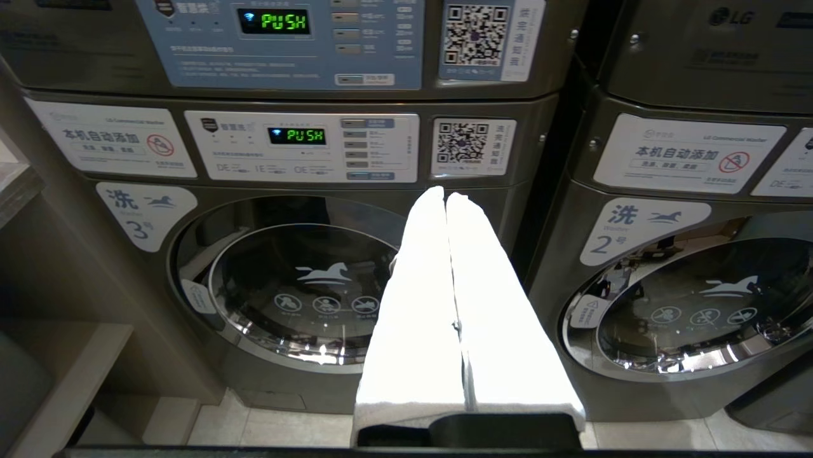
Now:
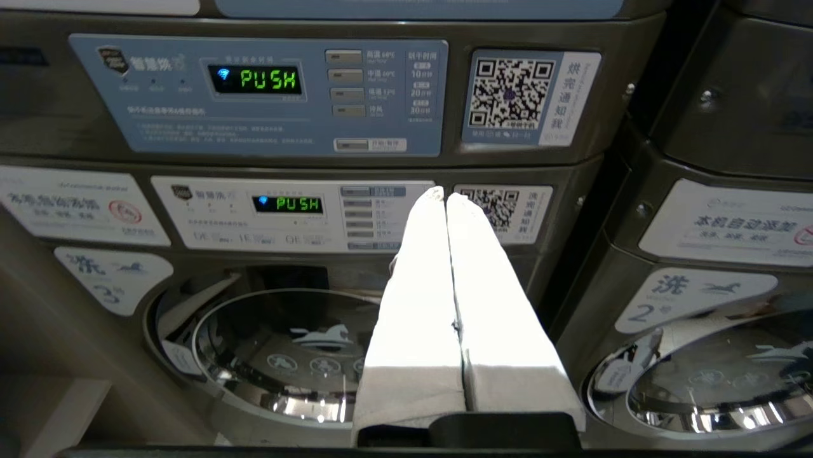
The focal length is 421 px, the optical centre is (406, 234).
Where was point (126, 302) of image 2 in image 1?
[153, 237]
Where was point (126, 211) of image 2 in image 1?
[161, 144]
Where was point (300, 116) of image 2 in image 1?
[309, 53]
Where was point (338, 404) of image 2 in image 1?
[337, 350]
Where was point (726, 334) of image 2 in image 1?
[677, 266]
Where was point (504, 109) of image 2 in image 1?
[471, 49]
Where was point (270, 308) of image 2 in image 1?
[279, 244]
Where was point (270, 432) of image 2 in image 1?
[275, 381]
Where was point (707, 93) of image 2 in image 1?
[635, 36]
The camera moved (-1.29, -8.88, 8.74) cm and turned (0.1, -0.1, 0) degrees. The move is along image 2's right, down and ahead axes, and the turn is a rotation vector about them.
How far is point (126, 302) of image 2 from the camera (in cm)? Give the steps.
In image 1: (153, 237)
Lens distortion: small
Corrected for the turn = (153, 237) rotated by (-0.1, 0.1, 0) degrees = (154, 238)
Shift in y = 238 - 302 = -64 px
Pixels from centre = 238 - 234 = 4 px
Depth = (focal length · move down - pixels from centre · move ahead) / shift = (421 · (-8.88) - 4 · 8.74) / (-64) = (-3738.48 - 34.96) / (-64) = -3773.44 / (-64) = 59.0 cm
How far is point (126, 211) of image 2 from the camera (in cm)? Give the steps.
In image 1: (161, 144)
Lens distortion: small
Corrected for the turn = (161, 144) rotated by (-0.1, 0.1, 0) degrees = (162, 145)
Shift in y = 145 - 211 = -66 px
Pixels from centre = 145 - 234 = -89 px
Depth = (focal length · move down - pixels from centre · move ahead) / shift = (421 · (-8.88) - (-89) · 8.74) / (-66) = (-3738.48 - (-777.86)) / (-66) = -2960.62 / (-66) = 44.9 cm
